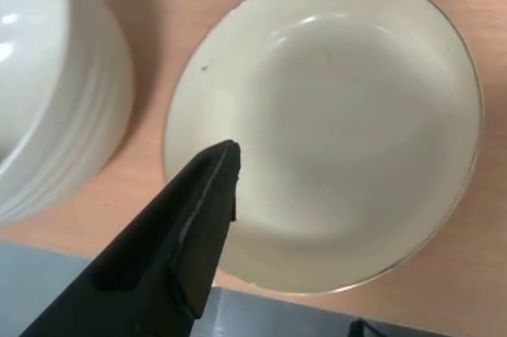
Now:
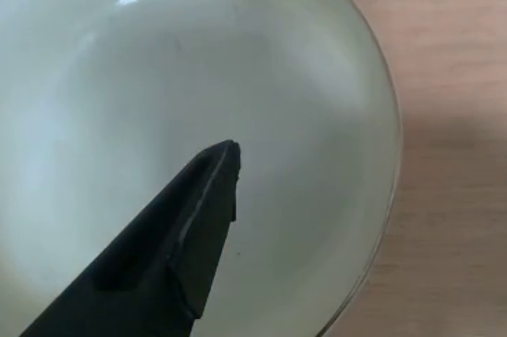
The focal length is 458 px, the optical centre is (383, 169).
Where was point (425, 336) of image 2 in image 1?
[486, 278]
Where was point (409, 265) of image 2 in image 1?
[479, 225]
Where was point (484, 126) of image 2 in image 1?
out of view
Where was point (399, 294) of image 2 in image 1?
[469, 245]
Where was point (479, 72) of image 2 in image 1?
out of view
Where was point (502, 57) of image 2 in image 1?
out of view
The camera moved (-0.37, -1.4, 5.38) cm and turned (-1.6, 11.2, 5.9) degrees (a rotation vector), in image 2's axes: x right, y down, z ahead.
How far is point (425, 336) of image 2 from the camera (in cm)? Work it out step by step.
Same point in image 1: (486, 278)
Lens distortion: small
Corrected for the turn = (486, 278) rotated by (1.6, -11.2, -5.9) degrees = (404, 256)
Parallax in y = 256 - 336 = -80 px
Pixels from centre = 256 - 169 = 87 px
Depth = (focal length * move down - pixels from centre * move ahead) / parallax = (458 * (-1.4) - 87 * 5.38) / (-80) = (-641.2 - 468.06) / (-80) = -1109.26 / (-80) = 13.9 cm
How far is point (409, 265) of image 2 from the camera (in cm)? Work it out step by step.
Same point in image 1: (479, 225)
Lens distortion: small
Corrected for the turn = (479, 225) rotated by (1.6, -11.2, -5.9) degrees = (393, 206)
Parallax in y = 206 - 265 = -59 px
Pixels from centre = 206 - 169 = 37 px
Depth = (focal length * move down - pixels from centre * move ahead) / parallax = (458 * (-1.4) - 37 * 5.38) / (-59) = (-641.2 - 199.06) / (-59) = -840.26 / (-59) = 14.2 cm
